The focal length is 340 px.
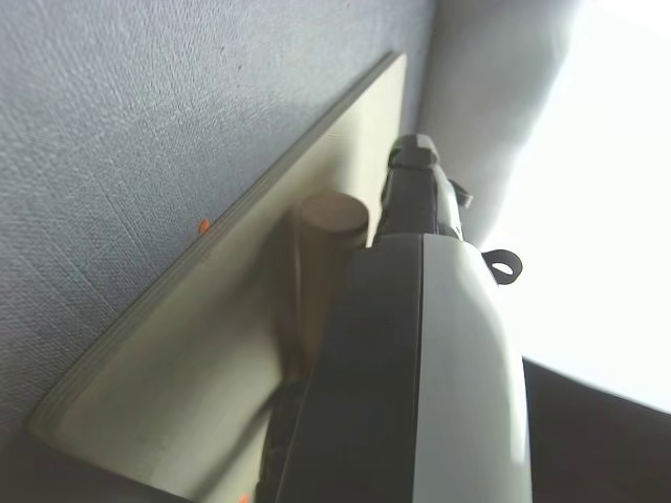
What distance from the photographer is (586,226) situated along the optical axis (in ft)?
1.128

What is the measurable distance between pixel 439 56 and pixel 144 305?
0.919 feet

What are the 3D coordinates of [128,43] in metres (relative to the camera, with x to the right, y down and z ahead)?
(-0.043, -0.041, 0.060)

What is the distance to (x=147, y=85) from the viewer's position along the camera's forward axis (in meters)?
0.066

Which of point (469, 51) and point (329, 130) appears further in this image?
point (469, 51)

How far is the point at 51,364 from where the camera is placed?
0.066 metres

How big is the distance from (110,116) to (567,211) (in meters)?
0.375

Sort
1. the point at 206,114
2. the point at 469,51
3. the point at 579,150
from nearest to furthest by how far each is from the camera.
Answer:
the point at 206,114
the point at 469,51
the point at 579,150

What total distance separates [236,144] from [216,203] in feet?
0.059

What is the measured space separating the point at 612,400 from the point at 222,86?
64.8cm

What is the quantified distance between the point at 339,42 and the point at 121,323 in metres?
0.124

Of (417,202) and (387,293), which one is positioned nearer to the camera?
(387,293)

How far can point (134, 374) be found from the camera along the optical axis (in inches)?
3.15

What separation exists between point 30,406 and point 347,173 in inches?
5.60

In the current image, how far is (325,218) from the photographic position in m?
0.109

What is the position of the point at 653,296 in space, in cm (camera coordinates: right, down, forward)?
(33.0, 3.6, 37.3)

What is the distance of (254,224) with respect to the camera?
0.108 m

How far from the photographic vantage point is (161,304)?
0.269 feet

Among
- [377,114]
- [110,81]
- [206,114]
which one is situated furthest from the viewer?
[377,114]

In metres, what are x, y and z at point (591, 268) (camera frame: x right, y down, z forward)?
(0.259, 0.005, 0.377)

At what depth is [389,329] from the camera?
0.206 feet

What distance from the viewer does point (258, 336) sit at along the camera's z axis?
13.4 centimetres
